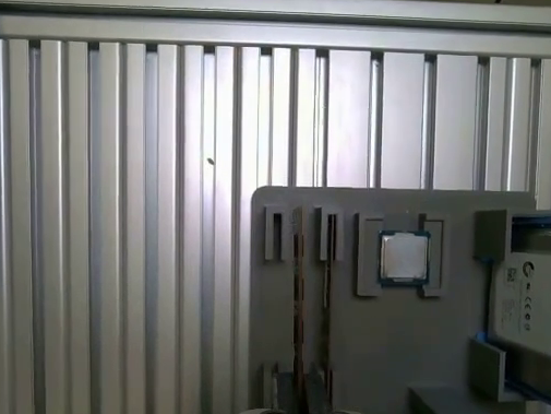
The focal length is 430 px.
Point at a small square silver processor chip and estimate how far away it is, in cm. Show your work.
Location: (404, 250)
Opposite edges: (404, 232), (404, 284)
Size in pixels = 284 - 232 = 52 px
True size ~ 3.6 cm
Distance from the camera = focal length * true size / size in pixels = 430 * 3.6 / 52 = 29.8 cm
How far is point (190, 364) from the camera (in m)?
0.311
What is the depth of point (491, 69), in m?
0.308
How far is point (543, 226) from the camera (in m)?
0.255
